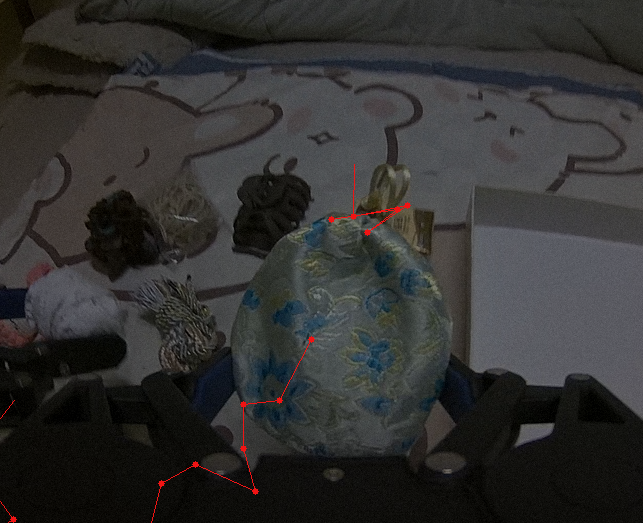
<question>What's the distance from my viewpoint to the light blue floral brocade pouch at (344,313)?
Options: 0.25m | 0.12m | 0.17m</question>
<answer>0.12m</answer>
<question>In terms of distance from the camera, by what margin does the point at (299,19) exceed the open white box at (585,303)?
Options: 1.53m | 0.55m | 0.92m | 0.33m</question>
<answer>0.33m</answer>
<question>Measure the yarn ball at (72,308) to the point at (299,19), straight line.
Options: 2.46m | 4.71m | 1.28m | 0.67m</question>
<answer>0.67m</answer>
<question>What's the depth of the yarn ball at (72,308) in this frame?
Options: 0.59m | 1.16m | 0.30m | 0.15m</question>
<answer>0.15m</answer>
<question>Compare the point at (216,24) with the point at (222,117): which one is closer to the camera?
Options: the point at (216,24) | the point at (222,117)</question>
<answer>the point at (222,117)</answer>
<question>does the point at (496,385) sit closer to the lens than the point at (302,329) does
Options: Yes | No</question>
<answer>Yes</answer>
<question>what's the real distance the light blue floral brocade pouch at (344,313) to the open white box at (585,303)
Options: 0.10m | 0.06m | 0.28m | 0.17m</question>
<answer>0.28m</answer>
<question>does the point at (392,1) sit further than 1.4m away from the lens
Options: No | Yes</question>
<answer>No</answer>
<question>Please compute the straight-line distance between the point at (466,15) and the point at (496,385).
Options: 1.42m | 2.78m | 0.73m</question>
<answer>0.73m</answer>
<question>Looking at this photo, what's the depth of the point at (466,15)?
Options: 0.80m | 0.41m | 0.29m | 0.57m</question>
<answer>0.57m</answer>
